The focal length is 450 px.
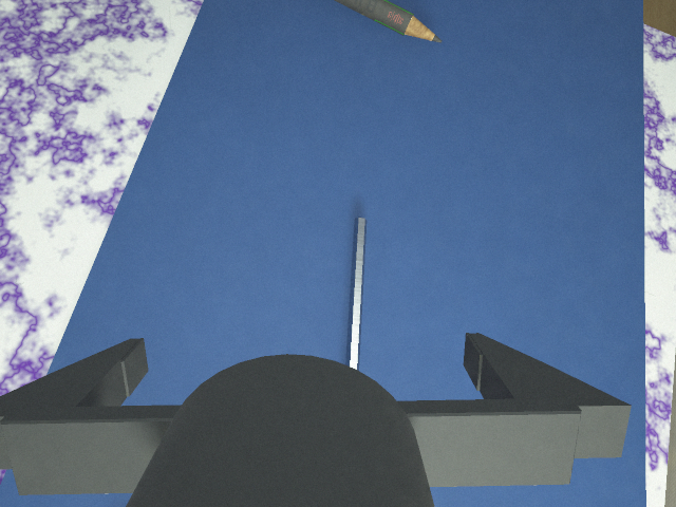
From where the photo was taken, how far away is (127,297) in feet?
0.691

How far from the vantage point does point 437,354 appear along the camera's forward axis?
0.227m

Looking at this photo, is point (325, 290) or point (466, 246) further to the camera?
point (466, 246)

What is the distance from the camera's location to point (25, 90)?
23.3 centimetres

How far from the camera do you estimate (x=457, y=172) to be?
0.856 ft

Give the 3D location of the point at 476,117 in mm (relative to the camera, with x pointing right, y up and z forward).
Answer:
(85, 83, 275)

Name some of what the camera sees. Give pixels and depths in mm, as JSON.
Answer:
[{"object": "marker", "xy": [391, 17], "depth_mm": 273}]

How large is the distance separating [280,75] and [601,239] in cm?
21.0

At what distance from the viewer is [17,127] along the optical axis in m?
0.227

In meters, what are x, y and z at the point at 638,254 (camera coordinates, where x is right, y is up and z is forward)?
(0.177, 0.000, 0.265)

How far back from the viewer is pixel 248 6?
0.888ft

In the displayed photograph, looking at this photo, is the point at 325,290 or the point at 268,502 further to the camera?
the point at 325,290

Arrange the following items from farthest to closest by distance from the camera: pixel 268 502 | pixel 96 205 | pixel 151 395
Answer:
pixel 96 205
pixel 151 395
pixel 268 502

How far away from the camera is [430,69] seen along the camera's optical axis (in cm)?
28.0

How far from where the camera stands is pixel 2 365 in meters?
0.195

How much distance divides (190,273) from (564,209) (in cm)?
21.3

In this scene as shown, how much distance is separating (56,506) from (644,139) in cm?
37.7

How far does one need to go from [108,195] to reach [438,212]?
0.173 m
